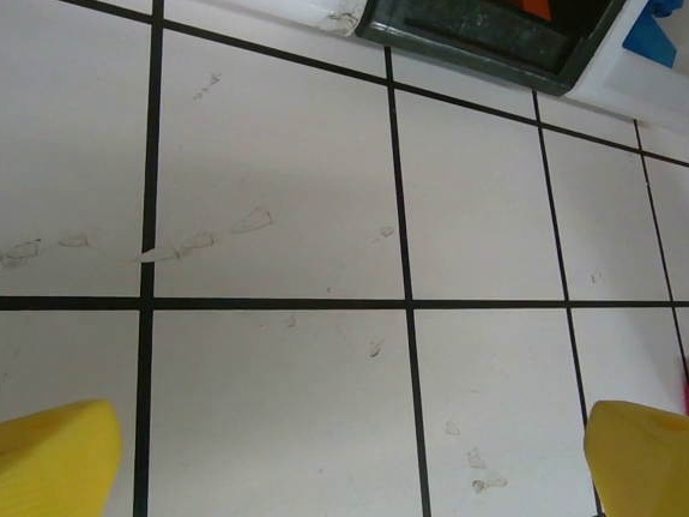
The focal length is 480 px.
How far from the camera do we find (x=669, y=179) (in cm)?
32.0

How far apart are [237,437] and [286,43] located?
0.491 feet

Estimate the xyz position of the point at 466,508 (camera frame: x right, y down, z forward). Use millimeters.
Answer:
(48, 98, 187)

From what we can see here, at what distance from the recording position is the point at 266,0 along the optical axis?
0.510 ft

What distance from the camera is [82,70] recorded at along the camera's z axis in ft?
0.493

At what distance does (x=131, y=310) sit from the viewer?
0.144 m

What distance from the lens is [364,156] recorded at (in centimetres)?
19.8

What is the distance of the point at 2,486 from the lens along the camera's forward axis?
0.064 m

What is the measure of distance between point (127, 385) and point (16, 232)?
54 millimetres

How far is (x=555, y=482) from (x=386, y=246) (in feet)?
0.433

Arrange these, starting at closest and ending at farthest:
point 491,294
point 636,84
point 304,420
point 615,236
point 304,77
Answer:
point 304,420
point 304,77
point 491,294
point 636,84
point 615,236

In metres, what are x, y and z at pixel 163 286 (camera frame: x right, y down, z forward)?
(-0.057, 0.009, 0.149)

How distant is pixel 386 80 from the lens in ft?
0.698

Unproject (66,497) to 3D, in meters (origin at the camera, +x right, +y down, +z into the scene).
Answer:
(-0.046, 0.040, 0.078)

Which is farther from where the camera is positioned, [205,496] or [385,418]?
[385,418]

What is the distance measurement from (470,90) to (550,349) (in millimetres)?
134

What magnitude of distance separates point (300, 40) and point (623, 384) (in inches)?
9.26

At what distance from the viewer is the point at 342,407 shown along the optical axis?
0.559 feet

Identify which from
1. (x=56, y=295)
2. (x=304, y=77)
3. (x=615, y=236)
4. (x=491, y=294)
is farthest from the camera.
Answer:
(x=615, y=236)

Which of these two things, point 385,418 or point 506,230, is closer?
point 385,418

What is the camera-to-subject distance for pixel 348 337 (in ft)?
0.581

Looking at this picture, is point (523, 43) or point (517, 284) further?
point (517, 284)

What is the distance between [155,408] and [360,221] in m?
0.100
